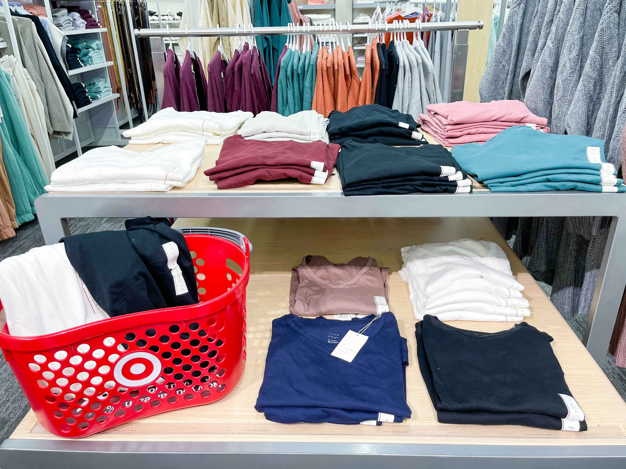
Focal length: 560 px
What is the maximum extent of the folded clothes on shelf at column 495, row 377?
32.2 centimetres
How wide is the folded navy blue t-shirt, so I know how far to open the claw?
25.7 centimetres
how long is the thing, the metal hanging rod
104.1 centimetres
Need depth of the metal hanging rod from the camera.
168.5 centimetres
